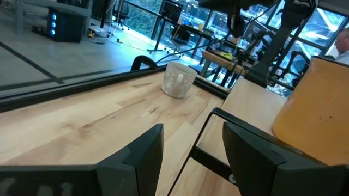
Please check if the pale grey-white mug near x=178, y=80's width goes beyond 170 millimetres.
a: Yes b: No
b: No
